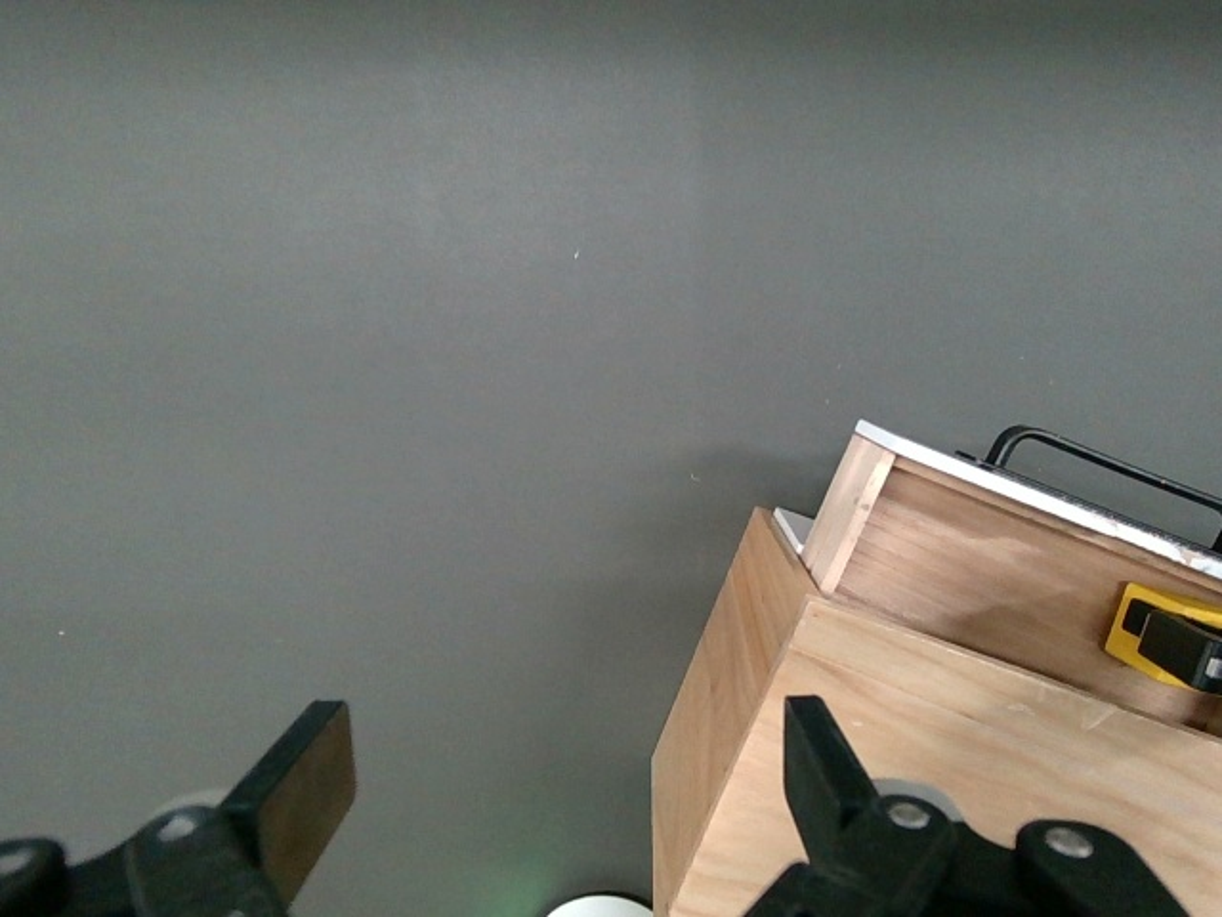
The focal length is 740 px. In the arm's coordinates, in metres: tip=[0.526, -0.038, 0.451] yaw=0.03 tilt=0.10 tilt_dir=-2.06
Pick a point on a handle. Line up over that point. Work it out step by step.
Handle: pixel (1003, 447)
Where the gripper would land: (633, 443)
Offset right in the picture: about 0.232 m
Offset up in the picture: about 0.017 m
Picture right, in the arm's axes = (cos(yaw), sin(yaw)) = (cos(0.03), sin(0.03)) = (1.000, 0.030)
Picture up, in the arm's axes = (-sin(yaw), cos(yaw)) = (-0.030, 1.000)
Move = offset right * picture right + offset up * picture up = 0.232 * (1.000, 0.030) + 0.017 * (-0.030, 1.000) = (0.231, 0.024) m
Target = tip + move = (0.526, -0.038) + (0.231, 0.024) = (0.757, -0.014) m
Distance to move = sqrt(0.231^2 + 0.024^2) = 0.232 m
Already lined up (within 0.02 m)? 0.232 >= 0.02, so no
